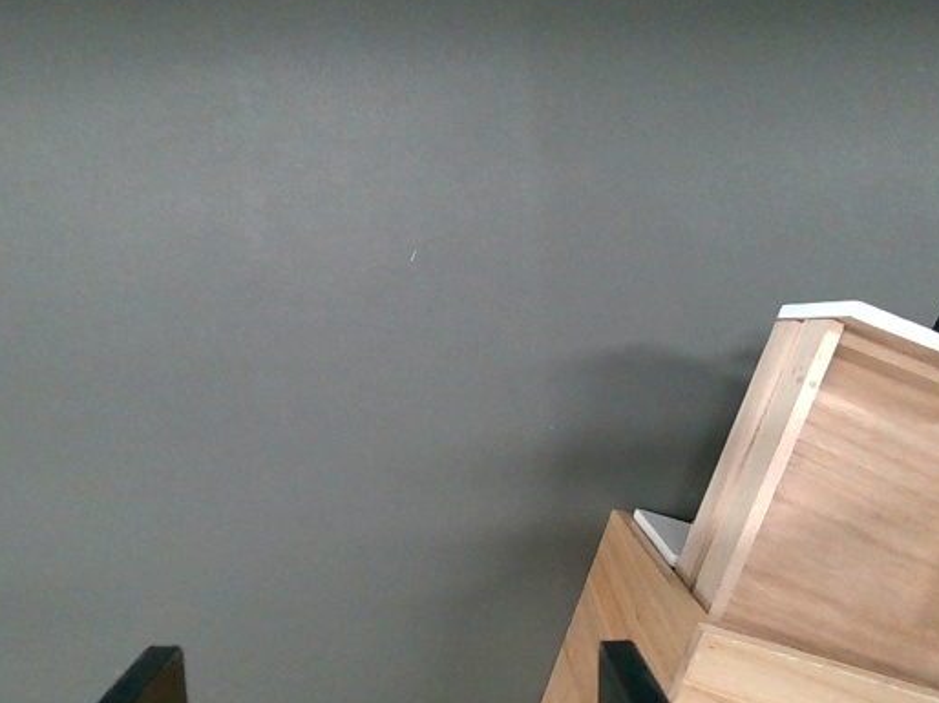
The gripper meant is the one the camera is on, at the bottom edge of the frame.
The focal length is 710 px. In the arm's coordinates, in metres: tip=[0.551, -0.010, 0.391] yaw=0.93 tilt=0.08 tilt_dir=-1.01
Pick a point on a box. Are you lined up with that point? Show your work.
Box: pixel (874, 579)
Spot straight below the gripper: (441, 419)
Gap right in the picture ≈ 0.282 m
Gap up in the picture ≈ -0.093 m
Picture right, in the arm's axes = (cos(yaw), sin(yaw)) = (cos(0.93), sin(0.93)) = (0.598, 0.802)
Picture up, in the arm's axes = (-sin(yaw), cos(yaw)) = (-0.802, 0.598)
Move = gap right × picture right + gap up × picture up = 0.282 × (0.598, 0.802) + (-0.093) × (-0.802, 0.598) = (0.243, 0.171) m
New position = tip + move = (0.551, -0.010) + (0.243, 0.171) = (0.794, 0.161) m
Distance to move = √(0.243² + 0.171²) = 0.297 m
Lined up (within 0.02 m)? 0.297 ≥ 0.02, so no
